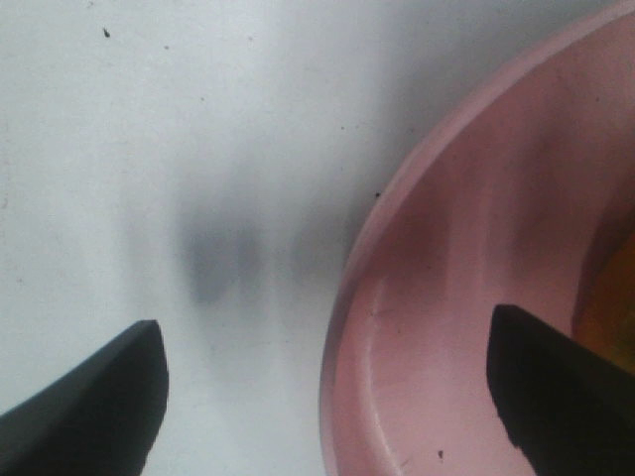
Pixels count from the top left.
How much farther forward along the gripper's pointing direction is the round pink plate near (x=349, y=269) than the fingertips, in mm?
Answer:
Approximately 16 mm.
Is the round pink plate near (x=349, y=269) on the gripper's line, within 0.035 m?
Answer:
Yes.
